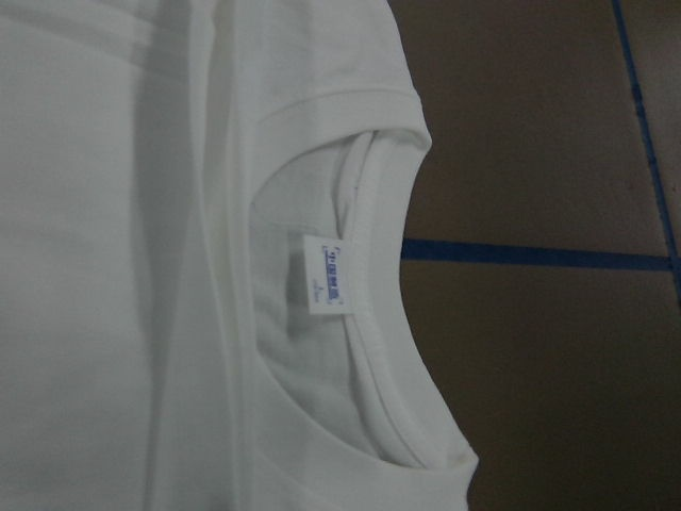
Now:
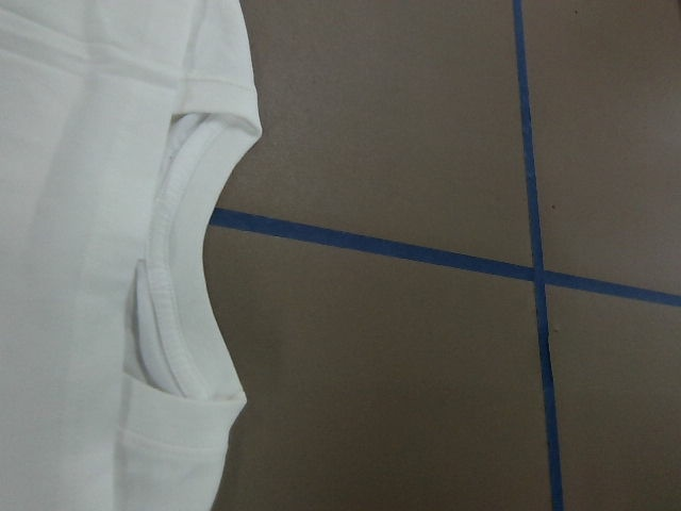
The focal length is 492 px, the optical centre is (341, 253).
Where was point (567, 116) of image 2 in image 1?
[669, 90]
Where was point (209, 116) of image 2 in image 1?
[378, 133]
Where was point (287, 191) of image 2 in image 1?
[461, 209]
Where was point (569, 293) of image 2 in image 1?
out of view
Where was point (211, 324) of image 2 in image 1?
[424, 375]
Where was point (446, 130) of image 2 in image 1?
[579, 118]
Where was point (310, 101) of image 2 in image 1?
[461, 101]
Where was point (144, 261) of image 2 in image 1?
[352, 315]
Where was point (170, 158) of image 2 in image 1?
[353, 187]
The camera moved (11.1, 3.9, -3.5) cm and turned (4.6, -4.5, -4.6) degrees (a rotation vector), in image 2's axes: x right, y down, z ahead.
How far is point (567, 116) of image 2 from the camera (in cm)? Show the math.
Same point in image 1: (669, 90)
Lens distortion: small
Corrected for the turn = (669, 90) rotated by (-4.6, 4.5, 4.6) degrees = (731, 154)
Parallax in x = 731 - 567 = 164 px
Pixels from centre = 731 - 341 = 390 px
Depth = (focal length * move right - pixels from centre * move ahead) / parallax = (492 * 11.1 - 390 * (-3.5)) / 164 = (5461.2 - (-1365)) / 164 = 6826.2 / 164 = 41.6 cm
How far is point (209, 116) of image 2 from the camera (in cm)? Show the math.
Same point in image 1: (378, 133)
Lens distortion: small
Corrected for the turn = (378, 133) rotated by (-4.6, 4.5, 4.6) degrees = (424, 178)
Parallax in x = 424 - 209 = 215 px
Pixels from centre = 424 - 341 = 83 px
Depth = (focal length * move right - pixels from centre * move ahead) / parallax = (492 * 11.1 - 83 * (-3.5)) / 215 = (5461.2 - (-290.5)) / 215 = 5751.7 / 215 = 26.8 cm
